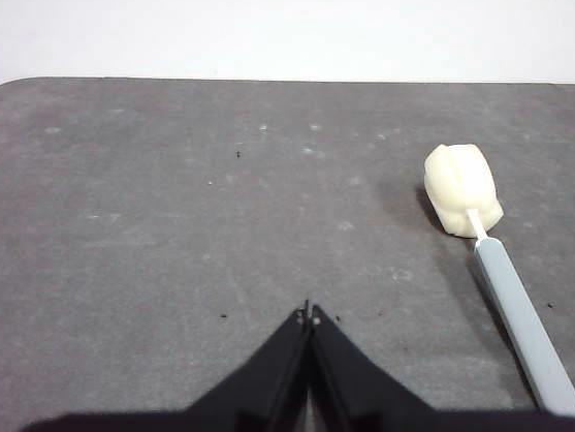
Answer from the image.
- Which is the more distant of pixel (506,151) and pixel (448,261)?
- Pixel (506,151).
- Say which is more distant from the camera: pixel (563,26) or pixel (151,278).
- Pixel (563,26).
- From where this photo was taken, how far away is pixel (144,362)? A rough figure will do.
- About 27 centimeters.
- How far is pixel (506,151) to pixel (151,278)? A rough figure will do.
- About 42 centimeters.
